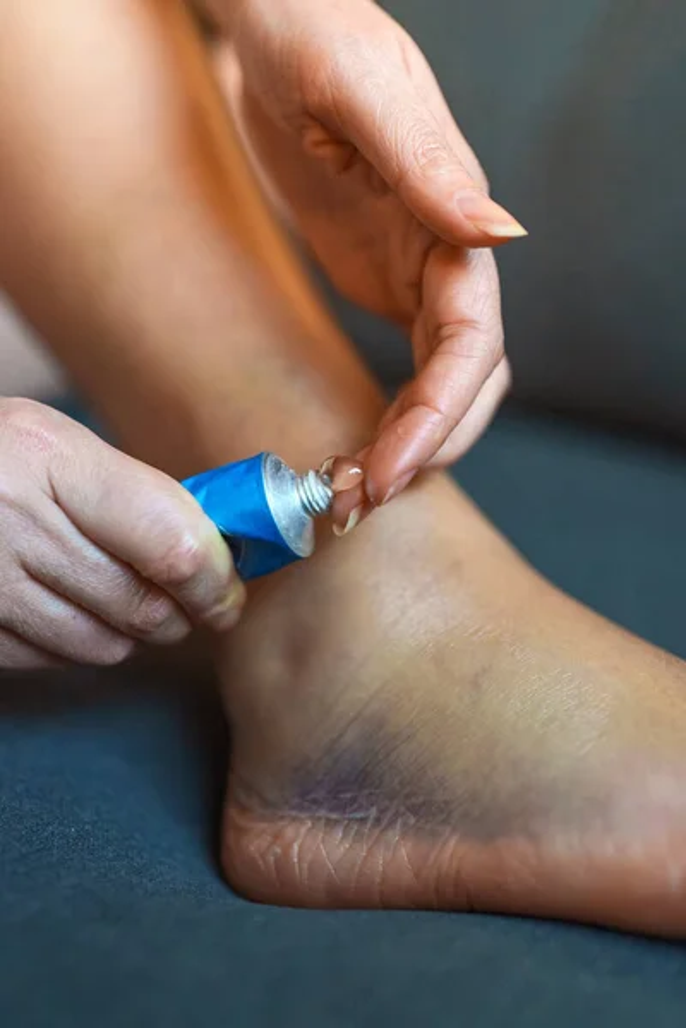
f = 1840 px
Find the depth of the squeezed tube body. 41.4 cm.
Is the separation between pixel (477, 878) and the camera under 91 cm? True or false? True.
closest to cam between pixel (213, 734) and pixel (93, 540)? Pixel (93, 540).
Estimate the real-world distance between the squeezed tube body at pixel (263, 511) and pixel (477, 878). 10.3 cm.
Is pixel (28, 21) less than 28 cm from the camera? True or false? False.
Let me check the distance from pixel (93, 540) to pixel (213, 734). 9.5 cm.
